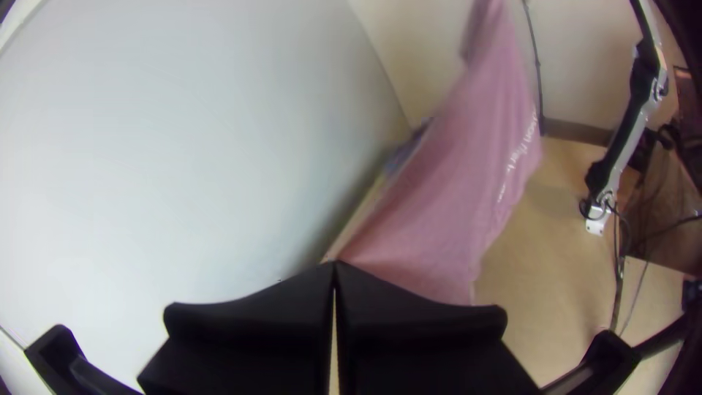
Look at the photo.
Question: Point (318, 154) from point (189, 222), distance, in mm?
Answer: ~490 millimetres

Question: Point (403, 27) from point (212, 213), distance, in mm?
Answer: ~1050 millimetres

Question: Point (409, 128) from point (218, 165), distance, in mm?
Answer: ~1002 millimetres

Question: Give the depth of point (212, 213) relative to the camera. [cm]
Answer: It's roughly 66 centimetres from the lens.

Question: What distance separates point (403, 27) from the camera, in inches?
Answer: About 35 inches from the camera.

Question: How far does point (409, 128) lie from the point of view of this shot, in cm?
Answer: It's 127 centimetres away.

